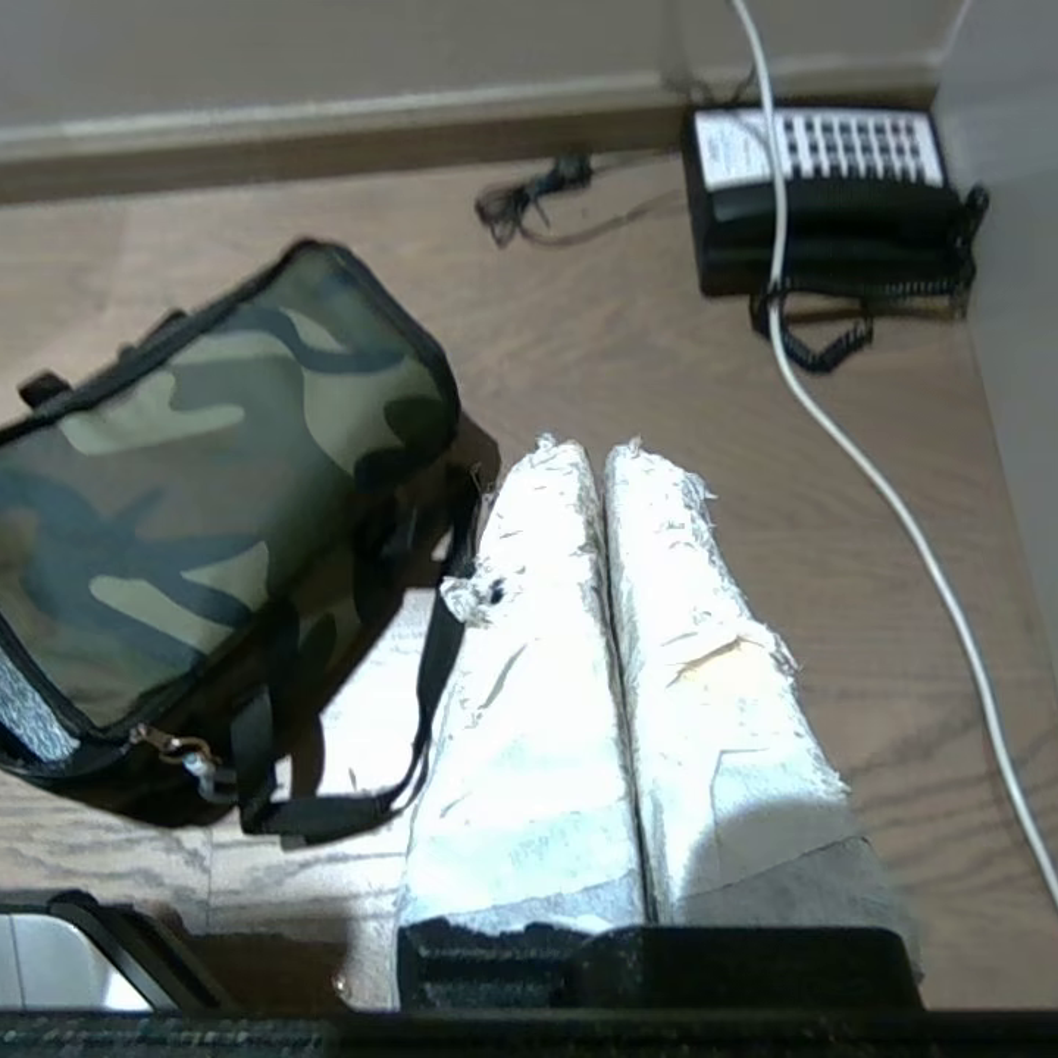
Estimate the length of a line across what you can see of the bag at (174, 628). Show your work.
Physical size: about 35.3 cm
Edges: (9, 771), (454, 388)
Size in pixels = sqrt((454 - 9)^2 + (771 - 388)^2) = 587 px
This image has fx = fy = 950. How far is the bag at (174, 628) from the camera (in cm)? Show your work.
Distance from the camera = focal length * physical size / size in pixels = 950 * 35.3 / 587 = 57.1 cm
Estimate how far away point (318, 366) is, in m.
0.603
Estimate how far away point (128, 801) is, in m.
0.643
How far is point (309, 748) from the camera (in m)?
0.682
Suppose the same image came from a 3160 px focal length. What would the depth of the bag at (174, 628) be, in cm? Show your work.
Distance from the camera = focal length * physical size / size in pixels = 3160 * 35.3 / 587 = 190.0 cm
